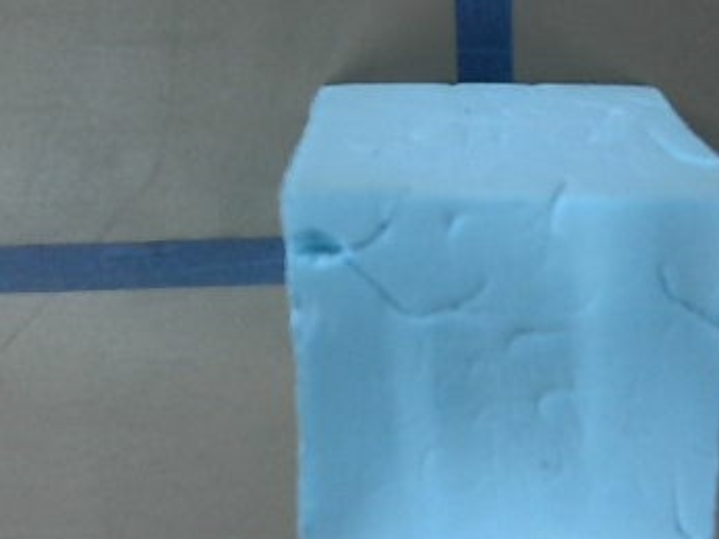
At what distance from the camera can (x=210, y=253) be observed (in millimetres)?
190

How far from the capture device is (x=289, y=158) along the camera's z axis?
0.591 feet

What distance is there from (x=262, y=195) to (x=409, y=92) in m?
0.04

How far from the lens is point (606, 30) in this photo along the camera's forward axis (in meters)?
0.17

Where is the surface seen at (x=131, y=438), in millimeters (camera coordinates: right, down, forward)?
(-47, 35, 209)

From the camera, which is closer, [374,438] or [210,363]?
[374,438]

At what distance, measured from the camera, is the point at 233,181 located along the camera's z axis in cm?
18.3

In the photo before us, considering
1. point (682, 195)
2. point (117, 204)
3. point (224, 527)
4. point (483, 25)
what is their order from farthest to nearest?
point (224, 527)
point (117, 204)
point (483, 25)
point (682, 195)

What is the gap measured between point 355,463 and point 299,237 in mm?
33

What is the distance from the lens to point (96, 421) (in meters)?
0.21

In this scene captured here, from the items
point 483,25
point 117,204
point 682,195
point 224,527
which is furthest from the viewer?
point 224,527

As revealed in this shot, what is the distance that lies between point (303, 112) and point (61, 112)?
0.04 meters

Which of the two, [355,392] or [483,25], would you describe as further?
[483,25]

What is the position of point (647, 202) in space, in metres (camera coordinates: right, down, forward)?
(0.036, -0.008, 0.116)

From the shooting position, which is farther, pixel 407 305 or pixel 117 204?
pixel 117 204

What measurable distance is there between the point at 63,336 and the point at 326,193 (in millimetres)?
99

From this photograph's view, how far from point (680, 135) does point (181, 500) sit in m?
0.13

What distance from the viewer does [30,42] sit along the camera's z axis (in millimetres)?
175

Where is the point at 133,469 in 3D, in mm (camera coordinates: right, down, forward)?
(-47, 42, 213)

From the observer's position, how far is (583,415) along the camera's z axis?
128mm

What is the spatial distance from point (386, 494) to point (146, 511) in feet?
0.32

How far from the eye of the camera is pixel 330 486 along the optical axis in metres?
0.14

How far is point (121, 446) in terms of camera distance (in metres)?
0.21
